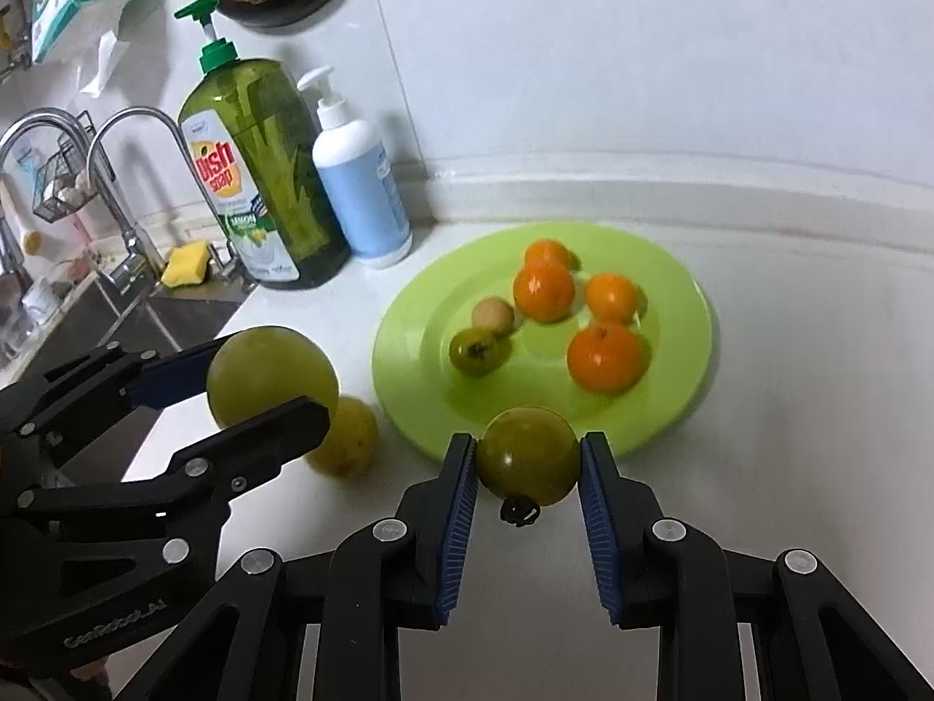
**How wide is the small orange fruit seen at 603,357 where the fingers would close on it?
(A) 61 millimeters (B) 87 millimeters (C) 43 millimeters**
C

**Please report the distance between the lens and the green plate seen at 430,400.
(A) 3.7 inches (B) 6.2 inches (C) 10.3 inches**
C

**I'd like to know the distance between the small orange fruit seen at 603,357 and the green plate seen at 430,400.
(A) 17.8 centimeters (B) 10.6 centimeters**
B

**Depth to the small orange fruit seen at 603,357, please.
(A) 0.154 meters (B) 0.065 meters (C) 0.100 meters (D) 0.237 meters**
D

